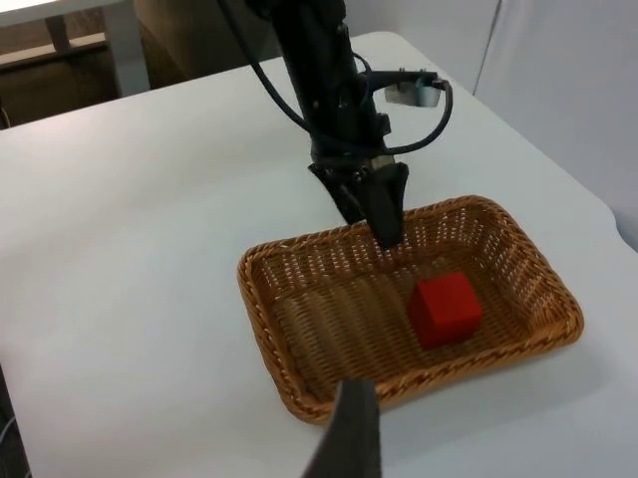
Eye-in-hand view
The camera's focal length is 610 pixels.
**Question:** Say how far the red cube at pixel (444,309) is from the basket at pixel (326,296).
**Answer:** 13 centimetres.

**Question:** 20 centimetres of clearance, enough for the red cube? Answer yes or no.
**Answer:** Yes.

**Question:** How far is the basket from me, looking through this camera?
**Answer:** 63 centimetres.

